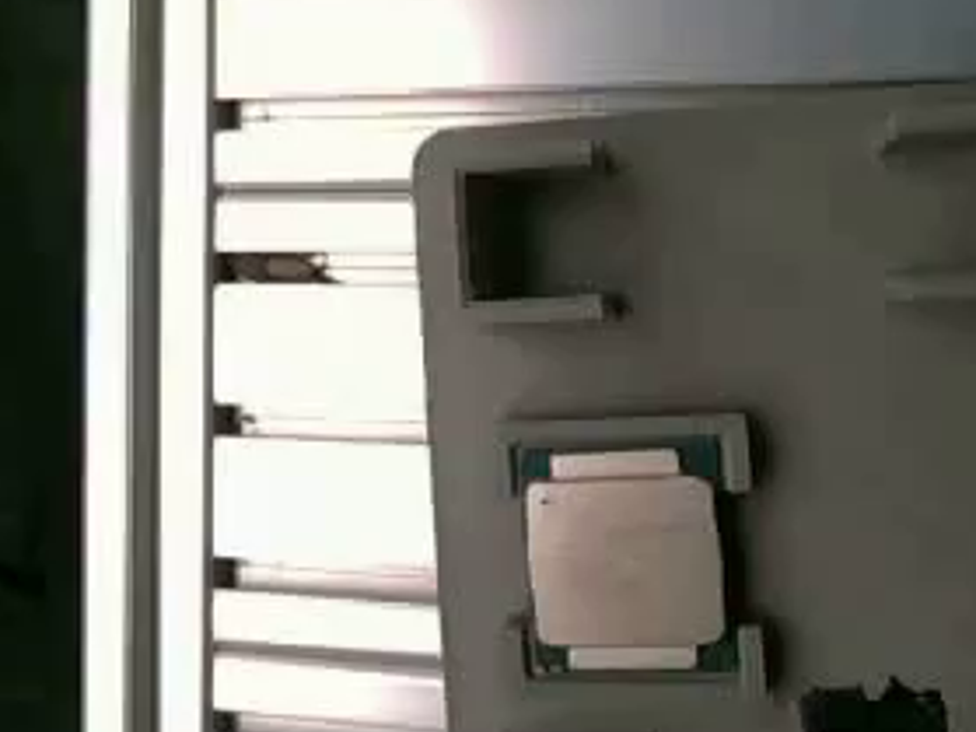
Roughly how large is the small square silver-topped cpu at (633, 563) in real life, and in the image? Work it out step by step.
Real size ≈ 4.2 cm
Opposite edges: (529, 563), (718, 563)
Apparent size = 718 - 529 = 189 px
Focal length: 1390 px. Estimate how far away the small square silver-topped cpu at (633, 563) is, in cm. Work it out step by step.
Depth = focal length × real size / apparent size = 1390 × 4.2 / 189 = 30.9 cm
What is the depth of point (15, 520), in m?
1.26
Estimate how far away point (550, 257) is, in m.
0.33
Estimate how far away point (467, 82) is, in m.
0.34
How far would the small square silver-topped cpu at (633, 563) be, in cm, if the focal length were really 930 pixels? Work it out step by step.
Depth = focal length × real size / apparent size = 930 × 4.2 / 189 = 20.7 cm
